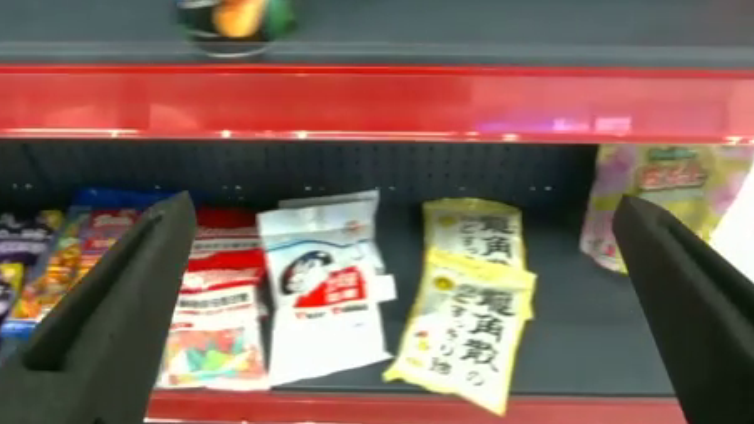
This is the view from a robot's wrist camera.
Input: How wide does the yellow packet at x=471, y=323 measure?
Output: around 12.1 cm
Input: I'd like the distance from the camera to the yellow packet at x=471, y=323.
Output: around 63.5 cm
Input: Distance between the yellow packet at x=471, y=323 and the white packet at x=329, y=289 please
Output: around 16.9 cm
